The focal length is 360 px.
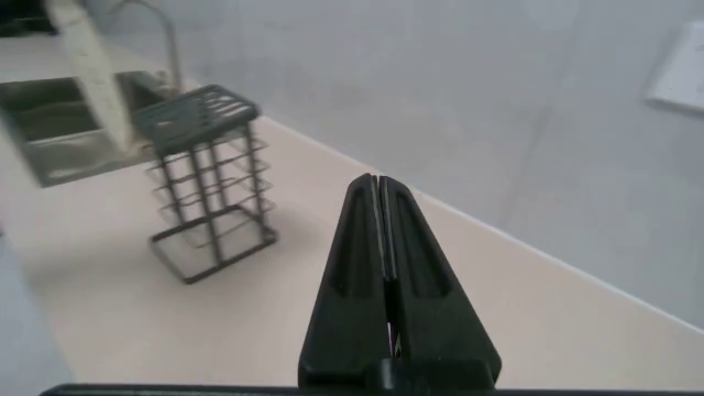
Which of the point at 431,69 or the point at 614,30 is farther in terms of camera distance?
the point at 431,69

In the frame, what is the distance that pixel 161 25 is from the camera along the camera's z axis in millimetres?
1053

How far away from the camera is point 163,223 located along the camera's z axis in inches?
22.51

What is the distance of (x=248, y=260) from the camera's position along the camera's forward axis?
52.1cm

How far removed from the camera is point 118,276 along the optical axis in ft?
1.53

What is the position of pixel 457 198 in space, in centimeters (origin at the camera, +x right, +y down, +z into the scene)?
(18.8, 0.4, 62.6)

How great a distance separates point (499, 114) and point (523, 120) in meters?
0.03

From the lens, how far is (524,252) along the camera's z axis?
571 millimetres

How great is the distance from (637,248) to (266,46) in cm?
77.0

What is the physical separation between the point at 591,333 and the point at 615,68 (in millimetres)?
335

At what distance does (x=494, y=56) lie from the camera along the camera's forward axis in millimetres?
511

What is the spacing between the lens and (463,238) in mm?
595

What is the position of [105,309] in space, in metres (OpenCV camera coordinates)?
(-0.285, 0.133, 0.421)

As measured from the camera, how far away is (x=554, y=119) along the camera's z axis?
48.5 centimetres

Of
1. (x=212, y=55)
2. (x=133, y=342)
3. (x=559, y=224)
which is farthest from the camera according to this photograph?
(x=212, y=55)

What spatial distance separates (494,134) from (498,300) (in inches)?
9.64

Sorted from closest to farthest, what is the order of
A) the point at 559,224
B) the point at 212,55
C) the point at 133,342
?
the point at 133,342 < the point at 559,224 < the point at 212,55

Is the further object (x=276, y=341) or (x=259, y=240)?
(x=259, y=240)

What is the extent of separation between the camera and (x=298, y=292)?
0.48 meters

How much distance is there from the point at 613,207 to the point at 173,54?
44.77 inches

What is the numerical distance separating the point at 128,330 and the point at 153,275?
87 millimetres

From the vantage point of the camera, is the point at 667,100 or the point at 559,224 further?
the point at 559,224

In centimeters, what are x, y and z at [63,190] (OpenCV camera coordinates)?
(-49.2, -0.9, 62.1)
